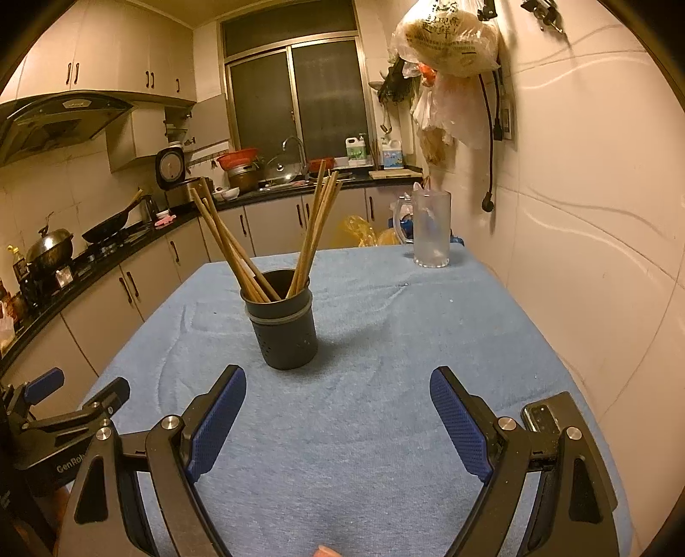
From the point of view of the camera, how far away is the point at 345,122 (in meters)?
1.70

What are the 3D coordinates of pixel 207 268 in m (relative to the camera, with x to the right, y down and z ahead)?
(-0.348, -0.076, 0.639)

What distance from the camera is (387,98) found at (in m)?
1.43

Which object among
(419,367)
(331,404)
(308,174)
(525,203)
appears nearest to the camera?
(331,404)

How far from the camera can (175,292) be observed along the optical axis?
21.00 inches

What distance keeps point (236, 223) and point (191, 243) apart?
0.31m

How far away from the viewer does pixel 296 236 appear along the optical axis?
5.057 ft

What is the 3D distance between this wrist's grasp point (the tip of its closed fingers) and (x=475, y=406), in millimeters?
69

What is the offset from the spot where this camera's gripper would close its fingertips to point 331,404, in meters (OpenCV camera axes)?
(-0.008, 0.075, 0.128)

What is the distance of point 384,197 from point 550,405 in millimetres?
1374

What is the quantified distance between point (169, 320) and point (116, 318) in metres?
0.72

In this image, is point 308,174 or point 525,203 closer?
point 525,203

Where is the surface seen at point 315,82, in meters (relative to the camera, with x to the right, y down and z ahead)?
(-0.173, -1.651, 1.526)

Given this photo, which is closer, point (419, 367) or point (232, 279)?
point (419, 367)

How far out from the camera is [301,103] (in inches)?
63.77

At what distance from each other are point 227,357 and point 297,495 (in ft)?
0.72

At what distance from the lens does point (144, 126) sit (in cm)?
105.9

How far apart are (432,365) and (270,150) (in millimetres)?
2070

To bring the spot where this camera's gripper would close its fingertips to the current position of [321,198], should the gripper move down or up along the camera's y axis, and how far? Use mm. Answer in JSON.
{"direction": "up", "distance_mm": 143}

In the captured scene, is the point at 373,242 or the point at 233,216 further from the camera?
the point at 233,216

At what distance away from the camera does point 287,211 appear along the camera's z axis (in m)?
1.46

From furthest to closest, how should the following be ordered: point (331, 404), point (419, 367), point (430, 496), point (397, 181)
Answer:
point (397, 181)
point (419, 367)
point (331, 404)
point (430, 496)

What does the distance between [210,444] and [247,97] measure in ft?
7.63

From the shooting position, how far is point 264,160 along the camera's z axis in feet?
6.03

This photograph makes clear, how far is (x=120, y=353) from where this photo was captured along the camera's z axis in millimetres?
345

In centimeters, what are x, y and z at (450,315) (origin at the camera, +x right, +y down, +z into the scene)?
(16.6, 2.8, 36.3)

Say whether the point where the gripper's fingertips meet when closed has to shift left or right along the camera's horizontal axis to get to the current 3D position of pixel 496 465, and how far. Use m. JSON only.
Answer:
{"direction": "right", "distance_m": 0.045}
